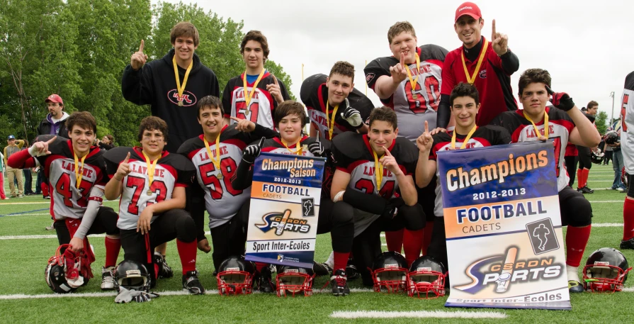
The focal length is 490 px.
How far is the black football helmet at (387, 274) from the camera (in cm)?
379.7
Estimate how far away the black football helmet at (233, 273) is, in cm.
379.1
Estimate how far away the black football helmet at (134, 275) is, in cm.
372.9
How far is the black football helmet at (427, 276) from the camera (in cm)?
357.4
